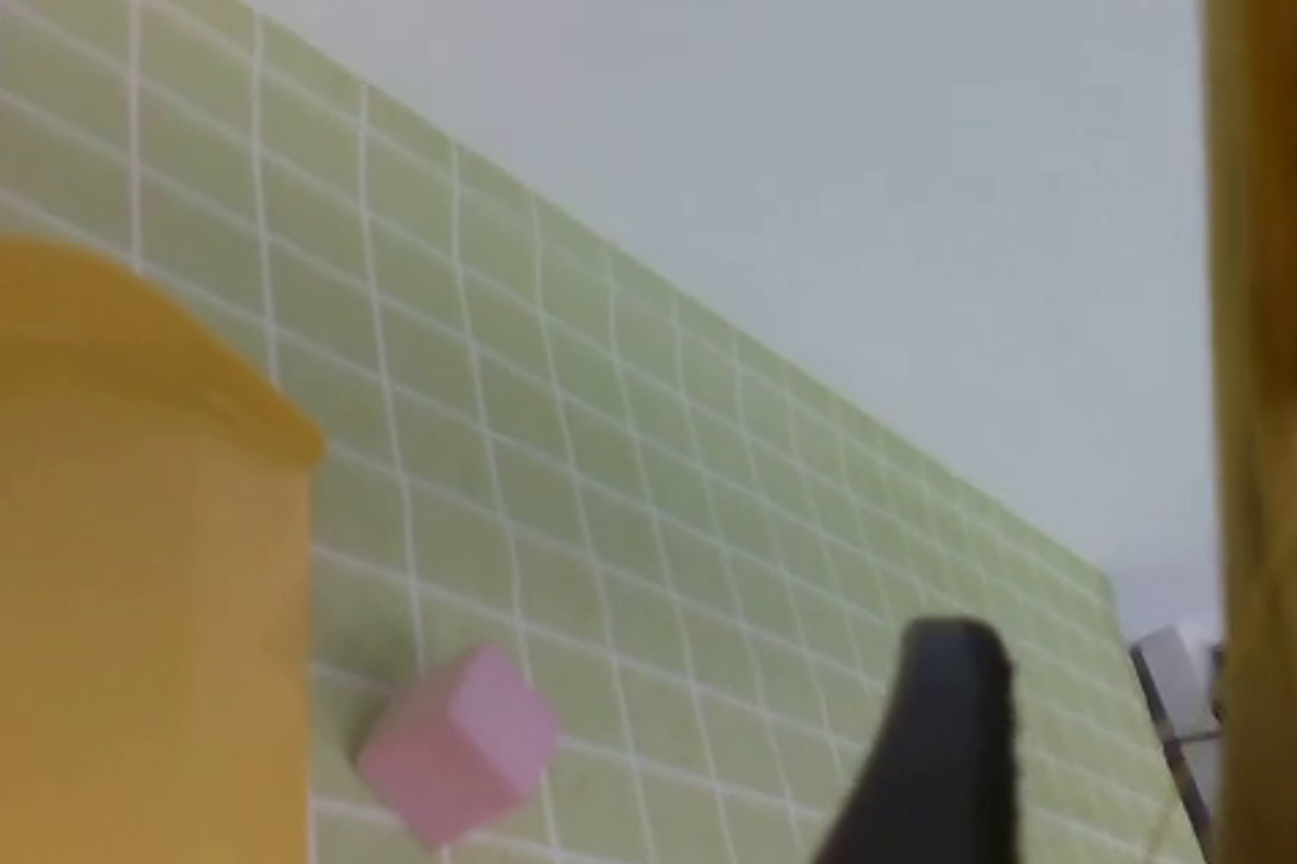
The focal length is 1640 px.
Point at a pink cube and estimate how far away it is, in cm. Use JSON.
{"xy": [456, 745], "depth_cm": 43.9}
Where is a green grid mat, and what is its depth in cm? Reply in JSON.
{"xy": [619, 440], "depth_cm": 66.2}
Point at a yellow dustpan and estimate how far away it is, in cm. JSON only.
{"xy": [129, 603], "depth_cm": 40.5}
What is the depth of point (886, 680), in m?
0.758
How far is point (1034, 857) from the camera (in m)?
0.790
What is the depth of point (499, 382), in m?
0.609
